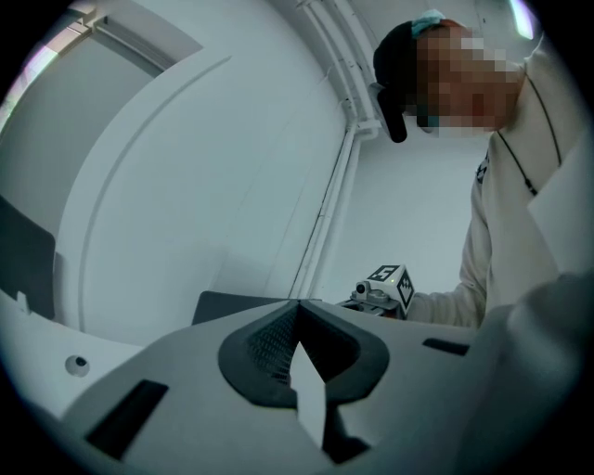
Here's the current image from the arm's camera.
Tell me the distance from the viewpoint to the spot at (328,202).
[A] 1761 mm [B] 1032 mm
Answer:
[B]
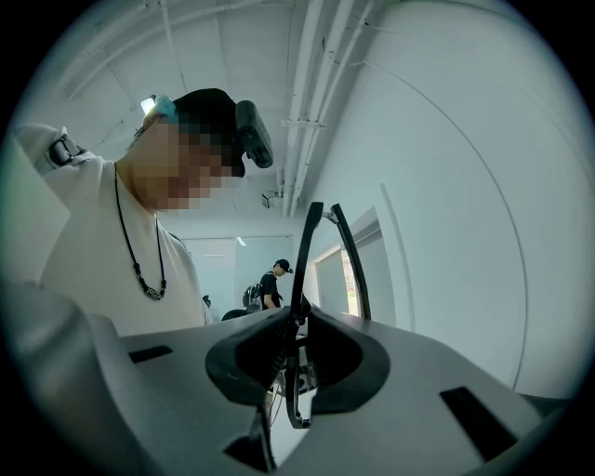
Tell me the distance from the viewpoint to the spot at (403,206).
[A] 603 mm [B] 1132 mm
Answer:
[A]
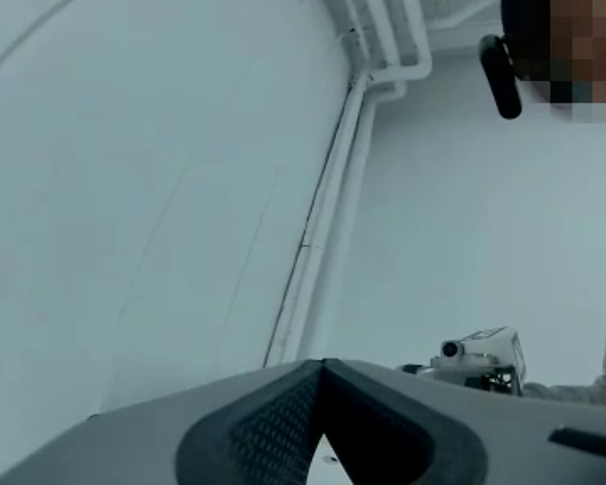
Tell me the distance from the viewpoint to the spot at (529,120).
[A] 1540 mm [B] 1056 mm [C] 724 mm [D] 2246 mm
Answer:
[B]
